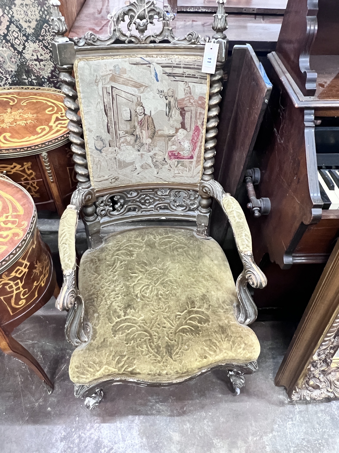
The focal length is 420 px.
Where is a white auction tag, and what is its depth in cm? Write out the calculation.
Pixel: (210, 57)
Edge pixels: (207, 73), (212, 41)
Apparent size = √((212 - 207)² + (73 - 41)²) = 32 px
Actual size ≈ 10.6 cm
Depth = focal length × actual size / apparent size = 420 × 10.6 / 32 = 139.1 cm
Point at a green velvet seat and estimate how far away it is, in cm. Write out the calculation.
Pixel: (158, 309)
Edge pixels: (85, 315), (237, 302)
Apparent size = √((237 - 85)² + (315 - 302)²) = 153 px
Actual size ≈ 53.4 cm
Depth = focal length × actual size / apparent size = 420 × 53.4 / 153 = 146.6 cm
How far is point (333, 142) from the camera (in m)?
1.501
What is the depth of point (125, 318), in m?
1.457
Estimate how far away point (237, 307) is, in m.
1.500
